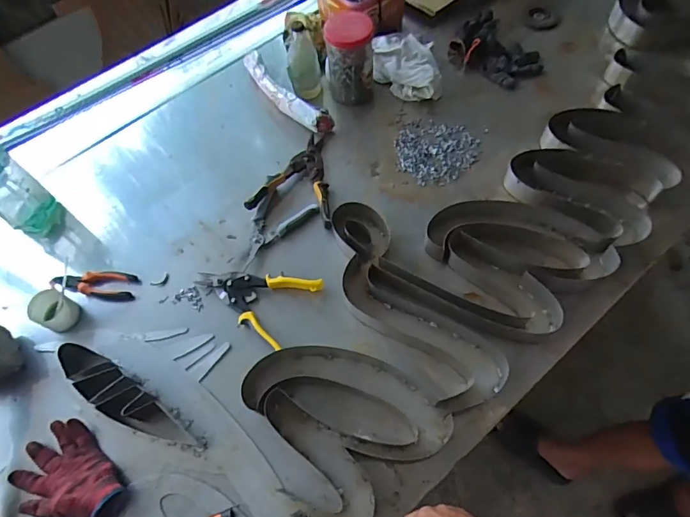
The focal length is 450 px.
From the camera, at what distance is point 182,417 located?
2.432 ft

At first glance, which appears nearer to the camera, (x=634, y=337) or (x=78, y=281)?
(x=78, y=281)

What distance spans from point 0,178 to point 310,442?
0.75 metres

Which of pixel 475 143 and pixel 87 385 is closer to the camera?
pixel 87 385

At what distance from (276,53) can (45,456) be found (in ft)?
3.12

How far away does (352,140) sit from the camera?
99.7cm

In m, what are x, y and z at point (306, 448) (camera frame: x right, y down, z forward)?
(-0.059, 0.290, 0.683)

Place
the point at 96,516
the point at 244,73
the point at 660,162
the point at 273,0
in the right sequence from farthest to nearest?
1. the point at 273,0
2. the point at 244,73
3. the point at 660,162
4. the point at 96,516

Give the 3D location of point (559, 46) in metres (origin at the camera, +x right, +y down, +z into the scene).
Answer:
(0.512, -0.504, 1.068)

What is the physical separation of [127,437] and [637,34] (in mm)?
1365

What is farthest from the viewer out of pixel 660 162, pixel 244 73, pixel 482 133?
pixel 244 73

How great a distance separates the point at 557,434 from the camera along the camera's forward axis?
1297 mm

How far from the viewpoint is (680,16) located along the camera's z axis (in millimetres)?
1067

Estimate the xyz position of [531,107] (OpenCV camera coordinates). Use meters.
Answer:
(0.417, -0.337, 1.002)

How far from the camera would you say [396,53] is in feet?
3.42

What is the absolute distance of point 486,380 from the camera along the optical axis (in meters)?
0.72

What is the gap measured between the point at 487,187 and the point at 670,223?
1.207 ft

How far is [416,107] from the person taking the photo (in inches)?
40.63

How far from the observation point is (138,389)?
73.1 cm

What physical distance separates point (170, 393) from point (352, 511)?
0.35 m

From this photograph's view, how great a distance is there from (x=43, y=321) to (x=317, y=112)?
2.220 ft

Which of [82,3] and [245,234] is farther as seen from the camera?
[82,3]

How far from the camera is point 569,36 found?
3.622 ft
